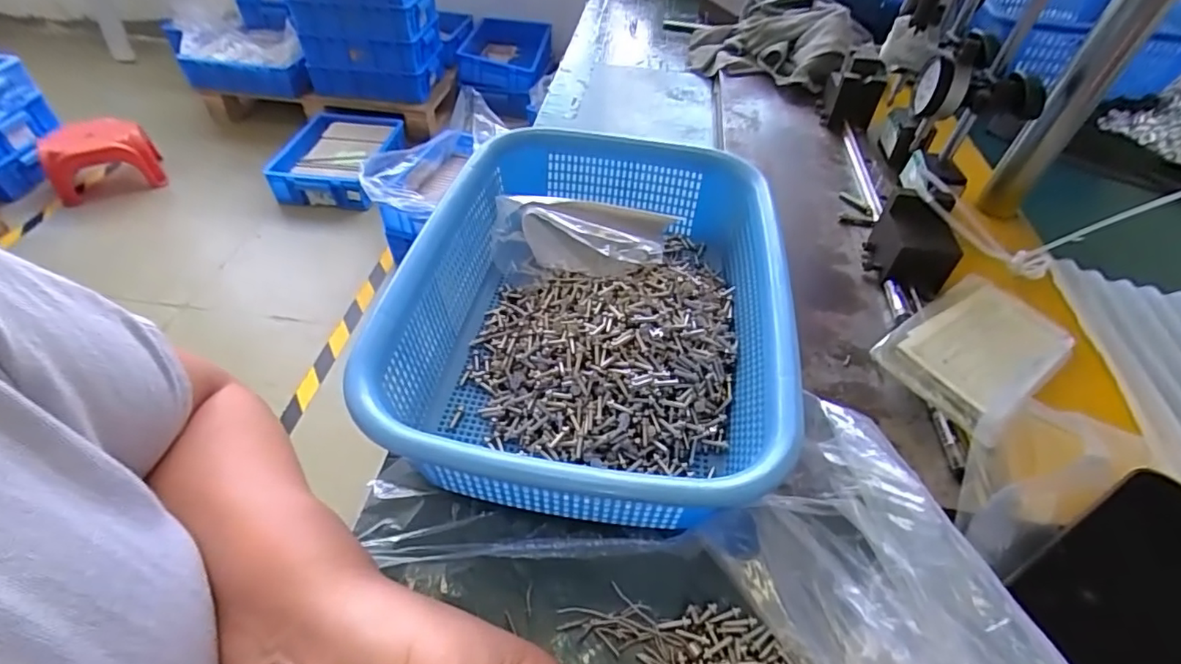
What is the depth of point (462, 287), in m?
0.309
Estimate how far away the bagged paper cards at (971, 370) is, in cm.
33.9
